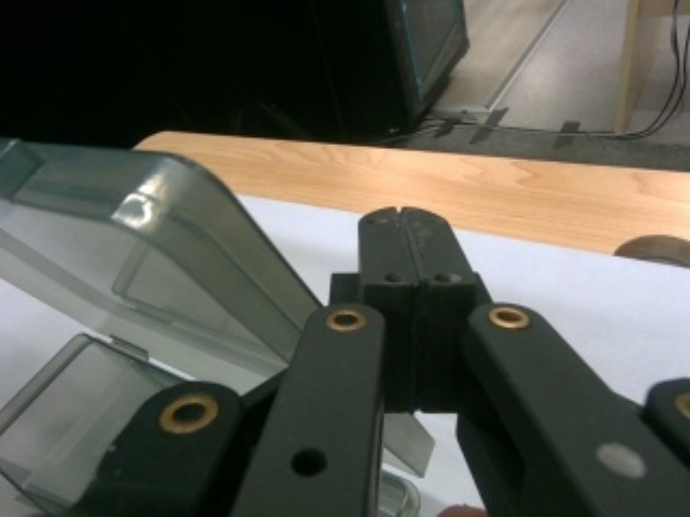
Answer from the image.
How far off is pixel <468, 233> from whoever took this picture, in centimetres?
The camera is 27.3 cm from pixel <468, 233>.

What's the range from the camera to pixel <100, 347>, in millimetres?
Close to 247 mm.

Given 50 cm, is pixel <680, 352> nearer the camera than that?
yes

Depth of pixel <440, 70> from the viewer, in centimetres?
The depth is 174.4 cm.

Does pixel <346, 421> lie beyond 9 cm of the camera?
no

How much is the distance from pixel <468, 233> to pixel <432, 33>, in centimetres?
Approximately 156.6 cm.

